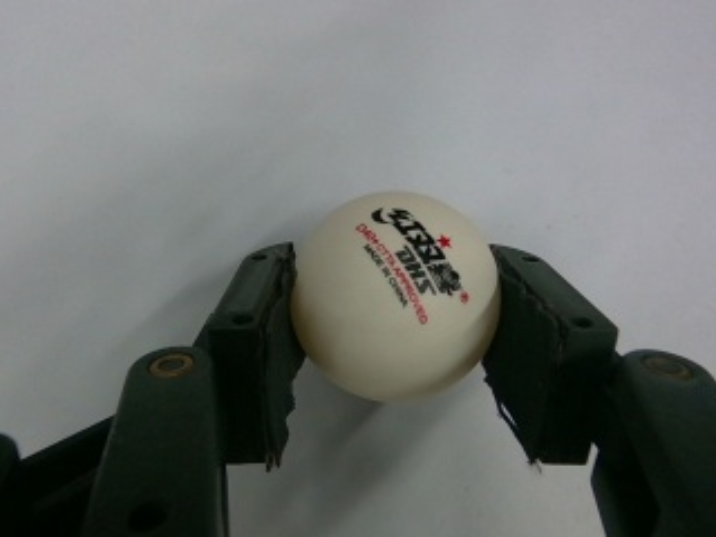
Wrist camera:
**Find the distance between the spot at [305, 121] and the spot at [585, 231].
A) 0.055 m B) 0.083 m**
B

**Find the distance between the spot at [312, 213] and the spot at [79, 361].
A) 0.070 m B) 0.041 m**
A

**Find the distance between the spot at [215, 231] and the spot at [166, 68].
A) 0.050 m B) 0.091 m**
A

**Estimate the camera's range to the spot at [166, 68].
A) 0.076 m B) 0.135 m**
B

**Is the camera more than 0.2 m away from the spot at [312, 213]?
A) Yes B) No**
B

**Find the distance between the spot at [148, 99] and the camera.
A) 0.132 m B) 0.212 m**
A

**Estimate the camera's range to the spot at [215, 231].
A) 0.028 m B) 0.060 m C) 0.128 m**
C

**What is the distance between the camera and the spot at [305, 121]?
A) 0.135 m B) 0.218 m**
A

